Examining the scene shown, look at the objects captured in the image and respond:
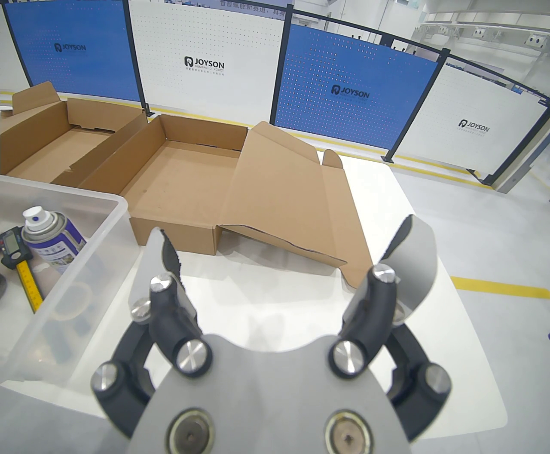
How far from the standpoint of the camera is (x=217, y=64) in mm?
2026

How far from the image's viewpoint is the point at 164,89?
7.328 feet

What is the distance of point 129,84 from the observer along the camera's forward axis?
7.236ft

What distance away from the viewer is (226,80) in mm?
2128

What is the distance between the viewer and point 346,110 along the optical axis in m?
2.241

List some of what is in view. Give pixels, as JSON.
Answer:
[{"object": "yellow-and-black caliper", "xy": [25, 275]}]

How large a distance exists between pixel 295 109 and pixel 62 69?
2.741m

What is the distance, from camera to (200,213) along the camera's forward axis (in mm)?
370

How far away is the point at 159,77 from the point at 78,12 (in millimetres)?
941

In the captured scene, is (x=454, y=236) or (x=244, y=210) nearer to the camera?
(x=244, y=210)

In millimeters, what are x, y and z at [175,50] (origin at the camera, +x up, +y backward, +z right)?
(1678, -1956, -996)

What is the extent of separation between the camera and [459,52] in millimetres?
2334

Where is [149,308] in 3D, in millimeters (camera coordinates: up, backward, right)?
(-34, -76, -47)

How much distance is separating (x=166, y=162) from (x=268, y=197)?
26.9 cm

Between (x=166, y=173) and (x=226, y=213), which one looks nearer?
(x=226, y=213)

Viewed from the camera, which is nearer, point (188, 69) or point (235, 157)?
point (235, 157)

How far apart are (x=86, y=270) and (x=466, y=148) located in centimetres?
341.3

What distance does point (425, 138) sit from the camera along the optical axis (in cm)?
233.6
